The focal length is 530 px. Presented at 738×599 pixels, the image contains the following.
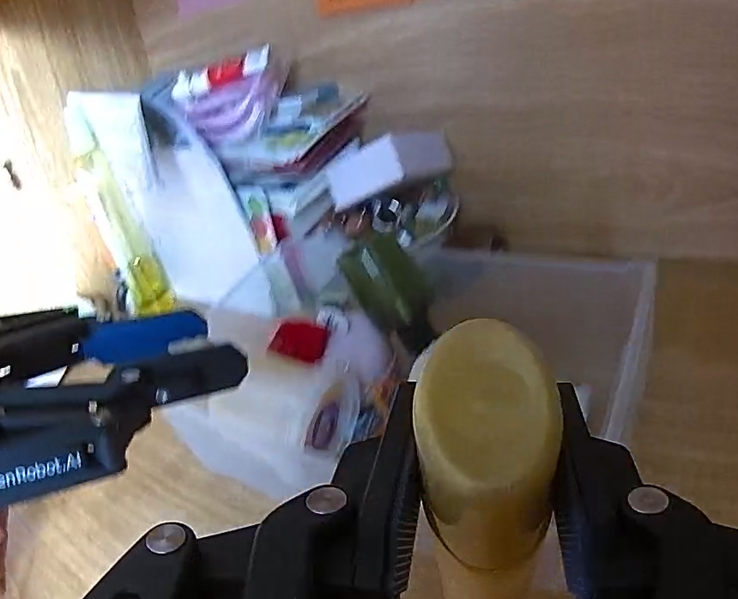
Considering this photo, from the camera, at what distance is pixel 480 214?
1.404 feet

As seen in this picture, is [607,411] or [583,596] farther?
[607,411]

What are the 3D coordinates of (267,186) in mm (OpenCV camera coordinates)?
(-80, -84, 395)

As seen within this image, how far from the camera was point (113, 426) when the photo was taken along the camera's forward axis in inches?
6.02

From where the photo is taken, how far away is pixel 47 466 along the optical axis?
0.447 ft

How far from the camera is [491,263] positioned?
293 mm

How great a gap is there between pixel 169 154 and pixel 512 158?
0.27m

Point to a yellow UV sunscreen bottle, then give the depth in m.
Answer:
(486,456), 0.088 m

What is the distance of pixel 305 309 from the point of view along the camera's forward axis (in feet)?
1.34

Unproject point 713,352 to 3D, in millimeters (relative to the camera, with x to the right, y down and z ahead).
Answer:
(209, 36, 275)

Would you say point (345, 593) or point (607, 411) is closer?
point (345, 593)

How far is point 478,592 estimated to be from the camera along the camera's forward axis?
4.60 inches

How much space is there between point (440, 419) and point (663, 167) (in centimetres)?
32.0

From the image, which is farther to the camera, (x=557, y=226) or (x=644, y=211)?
(x=557, y=226)

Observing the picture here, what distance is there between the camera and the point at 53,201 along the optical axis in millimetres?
468

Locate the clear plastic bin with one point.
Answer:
(631, 353)

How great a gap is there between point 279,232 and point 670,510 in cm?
36.6

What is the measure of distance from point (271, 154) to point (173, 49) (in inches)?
9.94

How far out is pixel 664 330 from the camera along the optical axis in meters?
0.30
